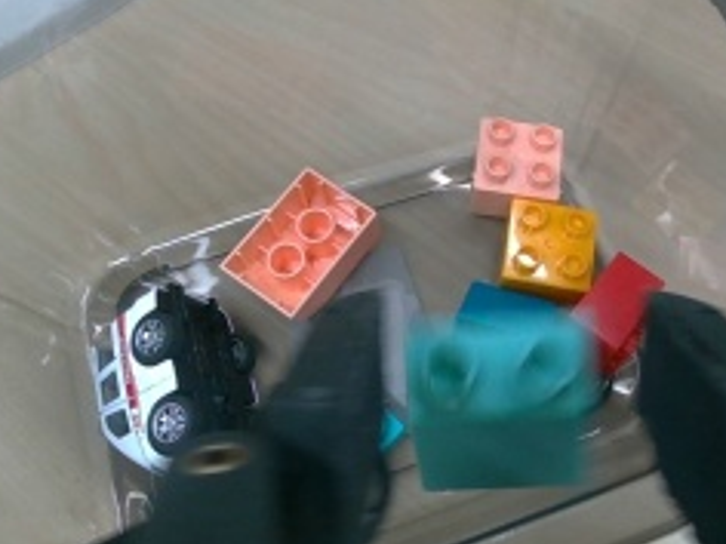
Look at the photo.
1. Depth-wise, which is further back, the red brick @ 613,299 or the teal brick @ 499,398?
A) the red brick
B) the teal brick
A
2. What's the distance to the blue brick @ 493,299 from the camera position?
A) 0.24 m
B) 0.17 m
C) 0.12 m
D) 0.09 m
A
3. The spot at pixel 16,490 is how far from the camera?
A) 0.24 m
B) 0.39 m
A
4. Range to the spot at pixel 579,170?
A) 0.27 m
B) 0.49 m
A
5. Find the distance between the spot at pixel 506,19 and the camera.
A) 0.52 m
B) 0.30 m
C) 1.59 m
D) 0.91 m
B
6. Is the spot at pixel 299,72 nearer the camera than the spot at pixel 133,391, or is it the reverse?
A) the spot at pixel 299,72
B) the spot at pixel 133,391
B
